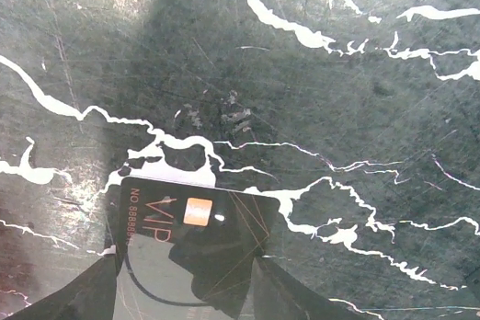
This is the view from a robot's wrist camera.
Prompt: Can you confirm the jaws are lined up with the card to within 3 cm? True or false?
Response: true

Prompt: Measured only along the gripper's pointing direction, how far away from the fingertips is the card?
Response: 0.6 cm

